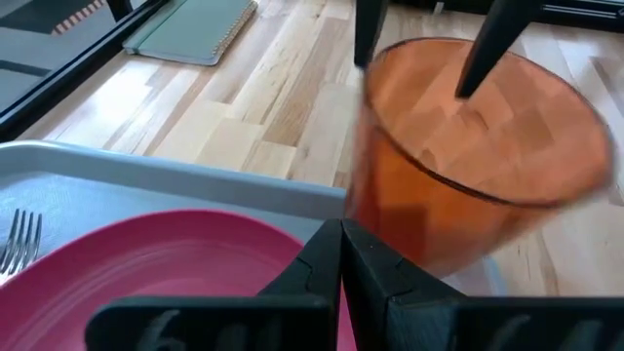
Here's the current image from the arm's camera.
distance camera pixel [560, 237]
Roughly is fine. 26 centimeters
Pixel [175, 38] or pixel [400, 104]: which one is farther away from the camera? pixel [175, 38]
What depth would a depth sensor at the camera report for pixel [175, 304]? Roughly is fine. 3 centimeters
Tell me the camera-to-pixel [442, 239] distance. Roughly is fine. 11 centimeters
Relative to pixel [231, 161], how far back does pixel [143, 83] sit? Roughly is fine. 7 centimeters
